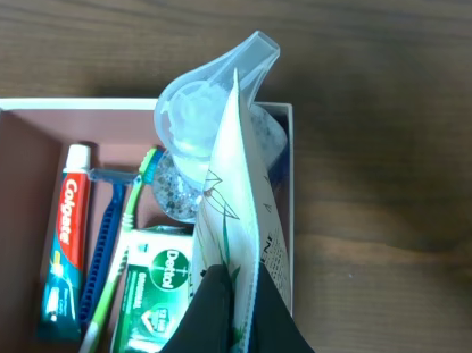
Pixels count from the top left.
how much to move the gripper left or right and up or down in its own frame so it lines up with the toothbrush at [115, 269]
left by 0.092 m, down by 0.120 m
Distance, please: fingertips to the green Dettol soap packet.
0.174 m
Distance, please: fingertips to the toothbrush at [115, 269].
0.209 m
